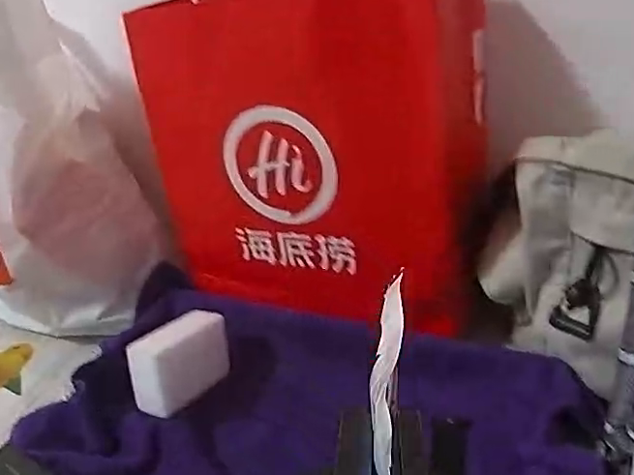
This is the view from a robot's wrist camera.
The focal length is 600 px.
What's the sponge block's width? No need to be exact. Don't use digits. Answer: six centimetres
